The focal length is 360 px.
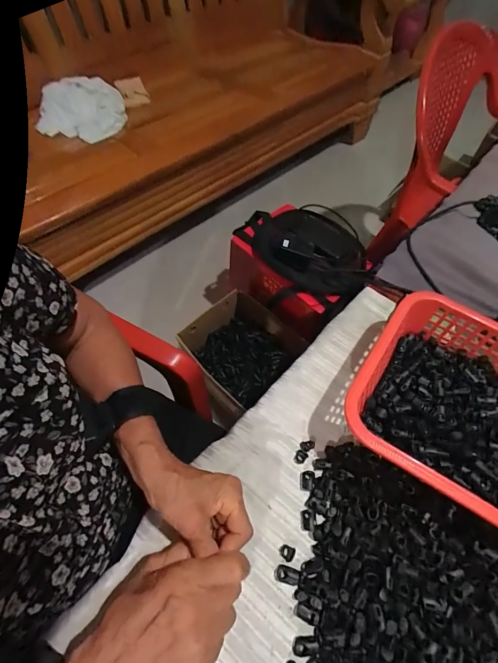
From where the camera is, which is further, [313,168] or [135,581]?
[313,168]

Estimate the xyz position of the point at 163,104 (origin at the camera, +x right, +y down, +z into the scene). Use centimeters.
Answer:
(-26.9, -71.5, 112.0)

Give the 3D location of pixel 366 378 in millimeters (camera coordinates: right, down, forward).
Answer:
(124, 50, 376)

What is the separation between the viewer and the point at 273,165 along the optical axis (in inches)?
46.50

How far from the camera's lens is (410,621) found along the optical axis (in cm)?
30.7

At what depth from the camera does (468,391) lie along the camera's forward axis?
1.355 ft

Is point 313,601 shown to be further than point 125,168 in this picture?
No

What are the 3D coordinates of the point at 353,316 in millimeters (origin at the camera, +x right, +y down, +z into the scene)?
(147, -21, 501)

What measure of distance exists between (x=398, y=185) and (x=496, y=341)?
96.2 cm

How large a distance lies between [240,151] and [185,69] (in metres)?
0.318

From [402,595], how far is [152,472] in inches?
9.77

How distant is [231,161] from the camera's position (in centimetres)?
102.4

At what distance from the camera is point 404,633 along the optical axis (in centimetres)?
30.4

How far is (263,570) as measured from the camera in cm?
34.7

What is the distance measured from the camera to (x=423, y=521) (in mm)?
354

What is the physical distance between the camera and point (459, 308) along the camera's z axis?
423 millimetres

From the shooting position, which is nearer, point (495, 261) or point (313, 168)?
point (495, 261)

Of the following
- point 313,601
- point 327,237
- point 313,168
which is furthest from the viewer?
point 313,168

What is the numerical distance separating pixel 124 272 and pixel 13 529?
903 mm

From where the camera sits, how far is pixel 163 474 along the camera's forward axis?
1.029 ft

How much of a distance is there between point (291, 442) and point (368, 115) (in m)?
1.497

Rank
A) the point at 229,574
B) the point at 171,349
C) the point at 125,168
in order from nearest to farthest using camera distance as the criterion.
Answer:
the point at 229,574, the point at 171,349, the point at 125,168

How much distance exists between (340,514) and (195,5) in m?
1.501
